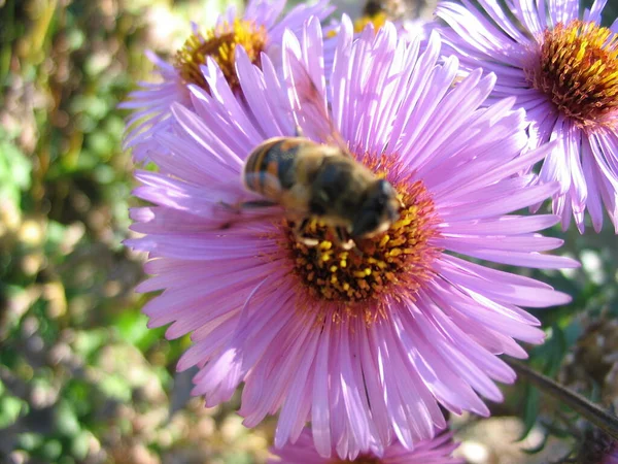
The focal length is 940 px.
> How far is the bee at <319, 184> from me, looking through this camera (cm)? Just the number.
7.9
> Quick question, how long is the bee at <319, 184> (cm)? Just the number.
1.3
